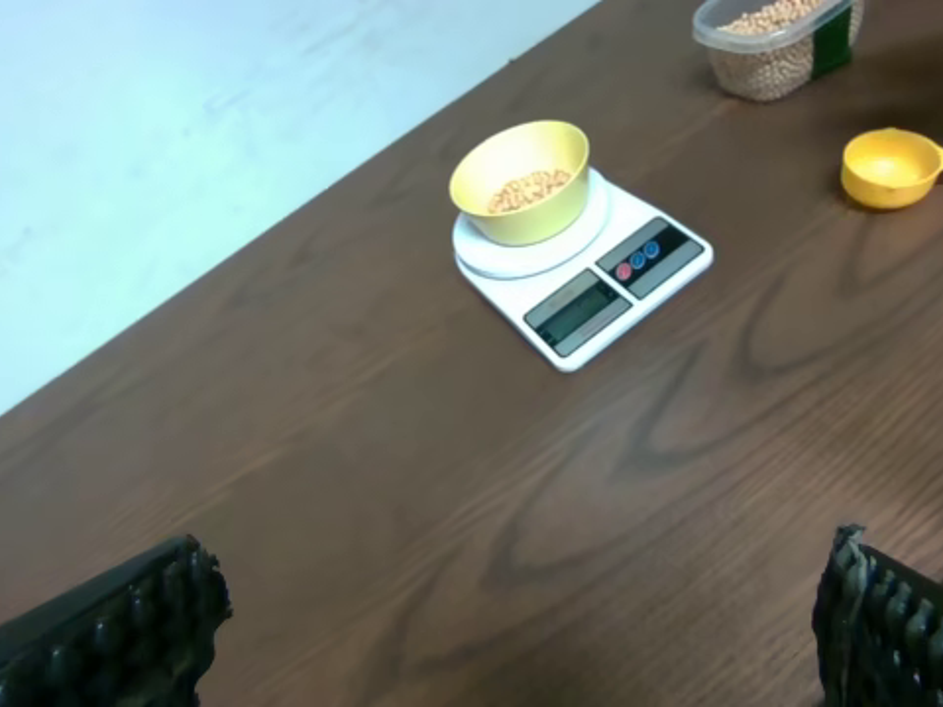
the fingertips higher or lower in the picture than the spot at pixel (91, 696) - higher
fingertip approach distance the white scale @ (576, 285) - 15.8 inches
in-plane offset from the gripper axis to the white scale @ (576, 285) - 1.7 inches right, 3.9 inches down
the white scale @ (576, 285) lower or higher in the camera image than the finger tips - higher
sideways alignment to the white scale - 1.7 inches right
